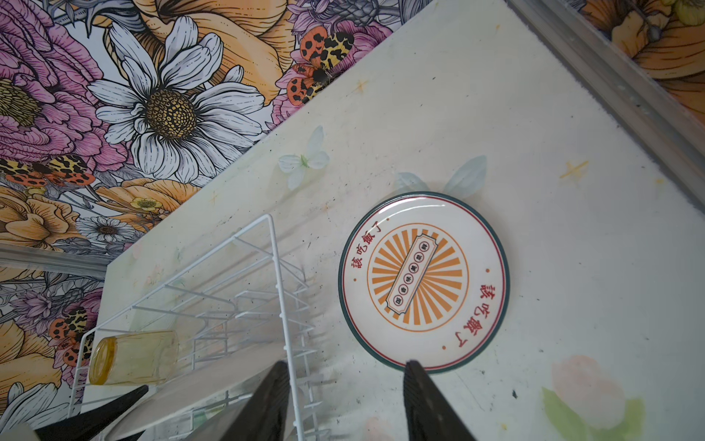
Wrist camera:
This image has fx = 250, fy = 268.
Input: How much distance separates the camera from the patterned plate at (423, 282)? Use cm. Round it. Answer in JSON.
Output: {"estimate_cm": 27}
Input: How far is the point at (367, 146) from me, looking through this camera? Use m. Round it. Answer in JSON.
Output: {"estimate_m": 0.36}
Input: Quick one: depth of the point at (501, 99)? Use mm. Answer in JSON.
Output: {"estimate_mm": 282}
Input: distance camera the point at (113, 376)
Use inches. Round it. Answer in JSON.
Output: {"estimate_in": 14}
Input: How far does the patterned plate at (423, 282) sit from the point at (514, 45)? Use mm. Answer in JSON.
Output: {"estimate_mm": 283}
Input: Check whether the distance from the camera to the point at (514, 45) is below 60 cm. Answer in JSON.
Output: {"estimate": true}
